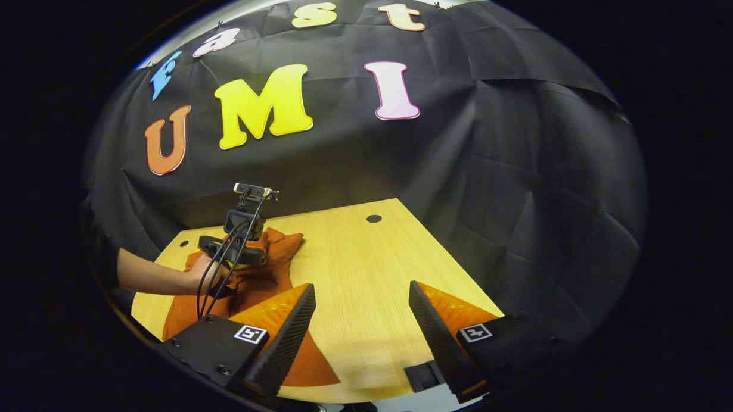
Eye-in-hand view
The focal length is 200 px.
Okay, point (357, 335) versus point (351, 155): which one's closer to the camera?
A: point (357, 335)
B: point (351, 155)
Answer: A: point (357, 335)
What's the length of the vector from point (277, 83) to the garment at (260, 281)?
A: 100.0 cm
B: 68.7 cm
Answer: B: 68.7 cm
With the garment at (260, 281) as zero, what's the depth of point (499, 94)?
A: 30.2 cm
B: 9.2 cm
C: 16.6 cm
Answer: B: 9.2 cm
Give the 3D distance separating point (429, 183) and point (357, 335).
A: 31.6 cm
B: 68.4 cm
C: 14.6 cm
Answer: B: 68.4 cm
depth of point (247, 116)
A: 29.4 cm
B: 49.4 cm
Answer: B: 49.4 cm
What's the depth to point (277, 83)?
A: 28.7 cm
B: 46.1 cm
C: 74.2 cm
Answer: B: 46.1 cm
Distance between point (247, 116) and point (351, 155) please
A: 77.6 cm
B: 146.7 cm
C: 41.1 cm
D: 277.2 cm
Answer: C: 41.1 cm
